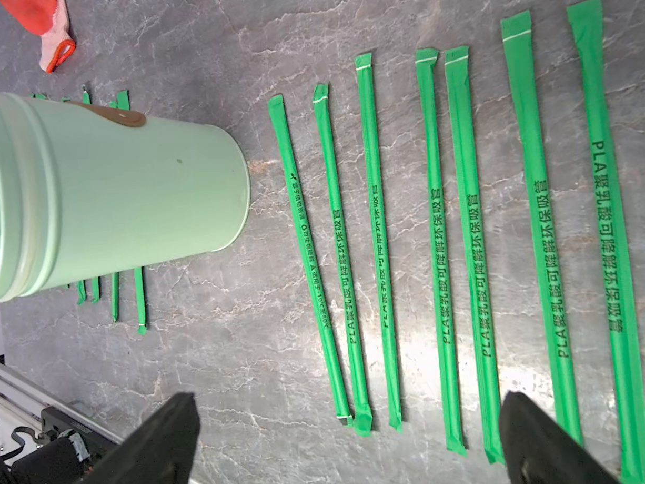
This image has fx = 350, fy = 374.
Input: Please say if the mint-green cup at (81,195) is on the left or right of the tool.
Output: Left.
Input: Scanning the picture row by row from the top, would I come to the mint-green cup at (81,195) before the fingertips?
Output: Yes.
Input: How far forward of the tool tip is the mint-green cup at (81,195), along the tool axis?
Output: 0.107 m.
